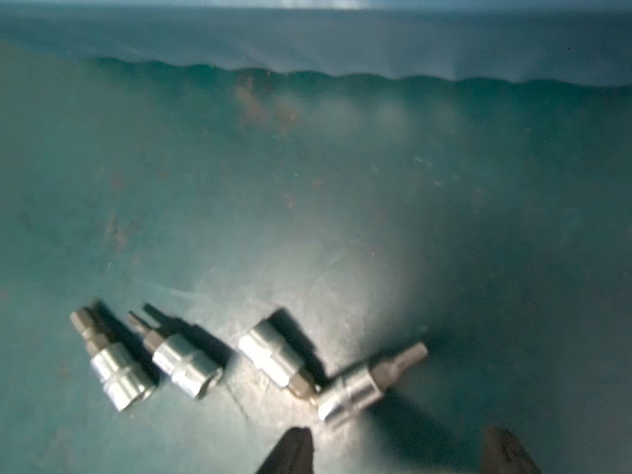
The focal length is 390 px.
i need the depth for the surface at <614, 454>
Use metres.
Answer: 0.098
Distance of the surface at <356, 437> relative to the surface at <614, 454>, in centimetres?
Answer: 7.5
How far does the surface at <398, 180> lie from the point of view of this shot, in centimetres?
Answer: 11.6
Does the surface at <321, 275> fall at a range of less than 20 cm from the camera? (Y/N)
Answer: Y
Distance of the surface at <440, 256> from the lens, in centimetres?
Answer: 11.3
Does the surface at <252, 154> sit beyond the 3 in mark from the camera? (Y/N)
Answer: Y
